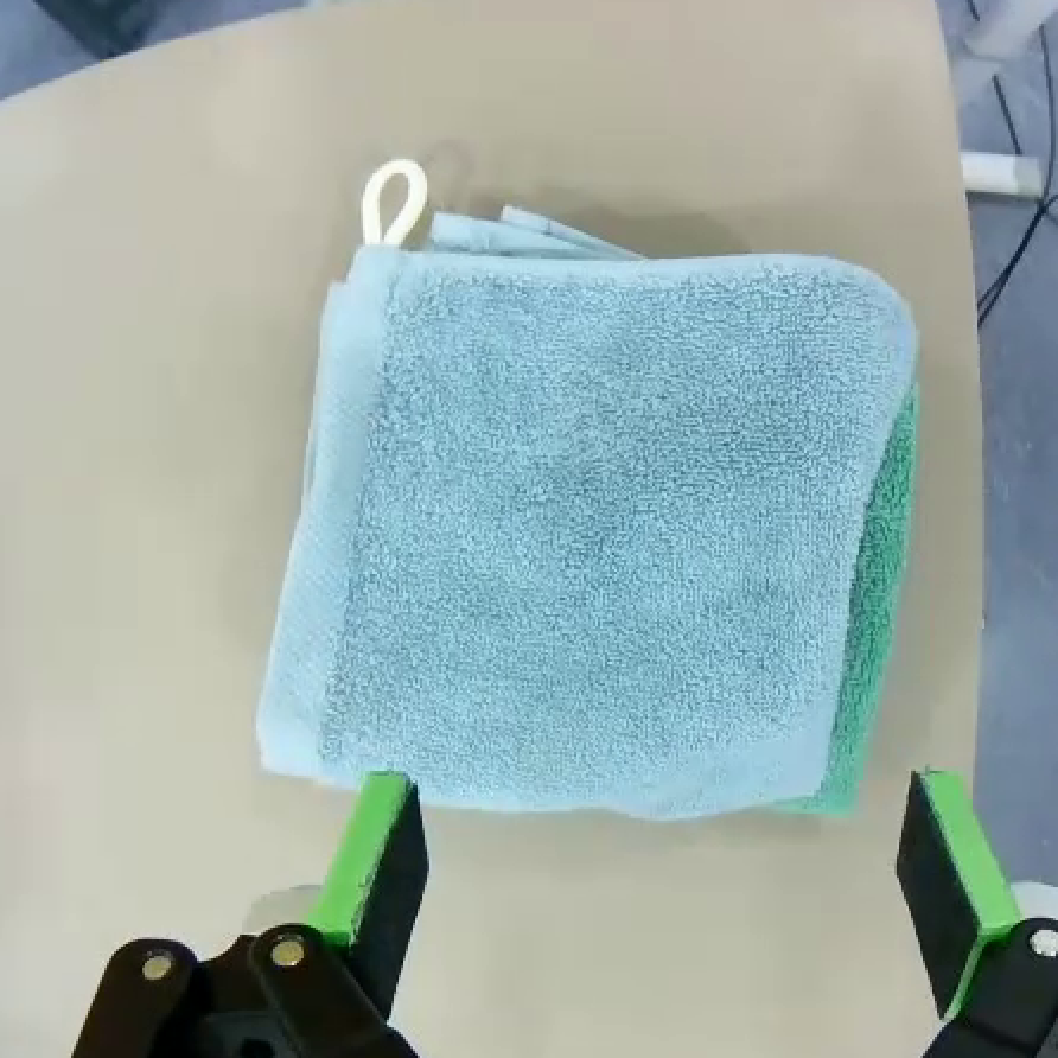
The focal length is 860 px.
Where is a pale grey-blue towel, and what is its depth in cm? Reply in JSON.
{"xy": [596, 542], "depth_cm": 25.5}
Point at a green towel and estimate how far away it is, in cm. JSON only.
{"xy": [881, 580], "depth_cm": 27.8}
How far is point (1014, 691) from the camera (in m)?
1.24
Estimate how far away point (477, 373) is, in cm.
24.7
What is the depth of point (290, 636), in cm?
24.6
